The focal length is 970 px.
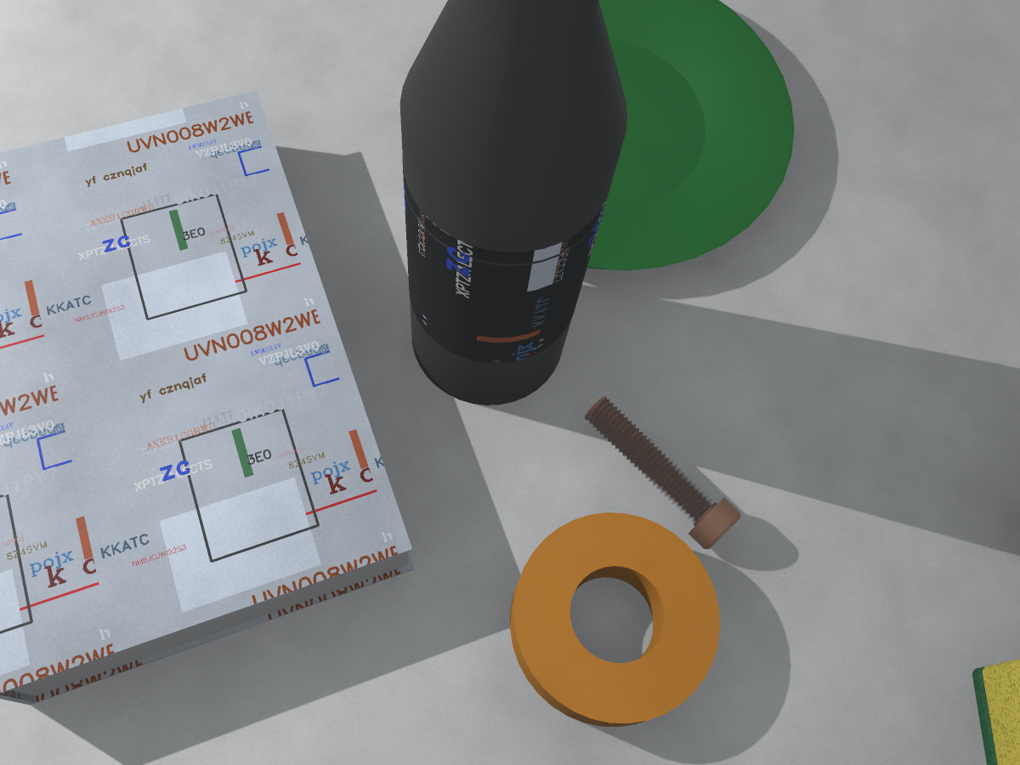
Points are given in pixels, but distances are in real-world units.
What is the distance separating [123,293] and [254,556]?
0.353 feet

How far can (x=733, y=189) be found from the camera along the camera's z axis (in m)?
0.40

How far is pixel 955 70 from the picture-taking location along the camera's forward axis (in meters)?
0.45

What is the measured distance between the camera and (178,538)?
0.31 meters

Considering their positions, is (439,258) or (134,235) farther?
(134,235)

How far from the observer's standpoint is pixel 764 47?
43.0 centimetres

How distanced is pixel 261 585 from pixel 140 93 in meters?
0.23

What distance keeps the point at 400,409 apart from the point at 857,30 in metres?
0.28

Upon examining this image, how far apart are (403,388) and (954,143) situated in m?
0.27

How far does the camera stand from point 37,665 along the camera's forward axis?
0.29 metres

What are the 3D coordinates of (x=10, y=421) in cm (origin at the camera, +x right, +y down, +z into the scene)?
(-16.6, 1.3, 32.3)

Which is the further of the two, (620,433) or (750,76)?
(750,76)

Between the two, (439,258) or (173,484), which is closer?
(439,258)

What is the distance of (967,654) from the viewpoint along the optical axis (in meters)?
0.35

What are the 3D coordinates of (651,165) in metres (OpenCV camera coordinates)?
(0.060, -0.093, 0.415)

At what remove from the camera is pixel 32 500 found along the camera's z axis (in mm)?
313

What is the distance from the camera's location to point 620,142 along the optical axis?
252 millimetres
